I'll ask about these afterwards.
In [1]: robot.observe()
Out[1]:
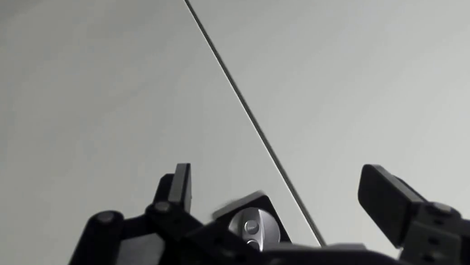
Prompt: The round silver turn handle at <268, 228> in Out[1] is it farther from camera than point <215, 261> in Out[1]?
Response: Yes.

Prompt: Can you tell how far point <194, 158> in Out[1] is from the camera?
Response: 495 mm.

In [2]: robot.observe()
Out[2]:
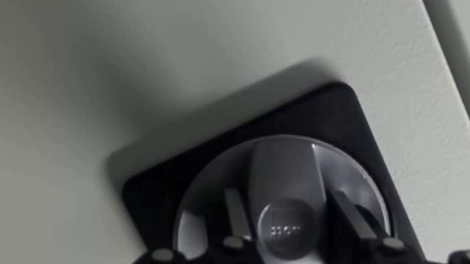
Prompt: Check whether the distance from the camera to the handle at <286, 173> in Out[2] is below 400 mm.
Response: Yes.

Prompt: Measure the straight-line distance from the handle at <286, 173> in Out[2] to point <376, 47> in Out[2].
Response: 52 mm.

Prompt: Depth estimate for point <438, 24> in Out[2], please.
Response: 169 mm.

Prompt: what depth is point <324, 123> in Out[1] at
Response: 490 mm.

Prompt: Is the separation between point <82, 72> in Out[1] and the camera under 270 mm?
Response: No.

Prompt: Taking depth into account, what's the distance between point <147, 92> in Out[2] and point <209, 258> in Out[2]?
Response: 64 mm.

